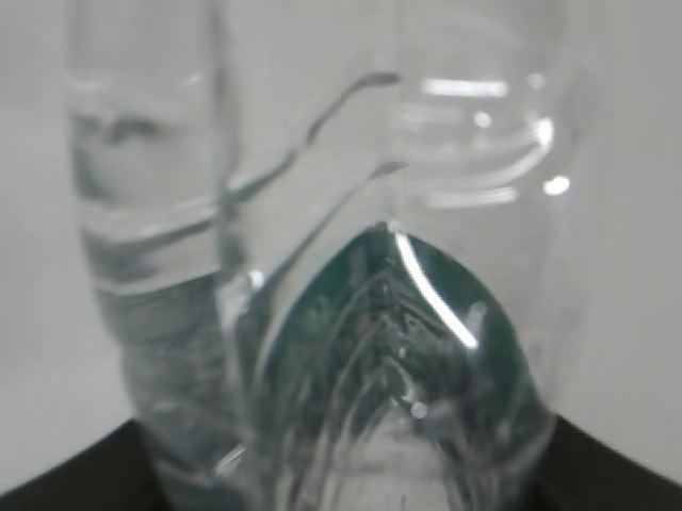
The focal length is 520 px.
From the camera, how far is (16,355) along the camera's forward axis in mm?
281

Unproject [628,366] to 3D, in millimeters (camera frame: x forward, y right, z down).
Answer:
(325, 175, 80)

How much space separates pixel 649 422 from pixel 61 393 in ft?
1.152

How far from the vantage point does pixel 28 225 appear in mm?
281

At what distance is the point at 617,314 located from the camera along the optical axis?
33.1 centimetres

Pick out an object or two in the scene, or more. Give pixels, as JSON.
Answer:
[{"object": "bottle", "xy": [321, 267]}]

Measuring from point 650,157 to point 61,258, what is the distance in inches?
14.91

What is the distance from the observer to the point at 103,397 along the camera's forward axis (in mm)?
348

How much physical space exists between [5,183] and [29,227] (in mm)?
27

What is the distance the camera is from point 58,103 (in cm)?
29.4

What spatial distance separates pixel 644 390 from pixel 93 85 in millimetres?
359

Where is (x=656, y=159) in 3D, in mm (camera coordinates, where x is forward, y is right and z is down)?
(355, 211, -52)

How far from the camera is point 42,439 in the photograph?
0.301 metres

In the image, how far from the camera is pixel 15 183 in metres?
0.272

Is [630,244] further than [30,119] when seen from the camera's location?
Yes

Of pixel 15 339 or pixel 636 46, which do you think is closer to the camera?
pixel 15 339

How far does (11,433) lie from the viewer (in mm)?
281

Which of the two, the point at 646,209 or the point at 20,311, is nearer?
the point at 20,311
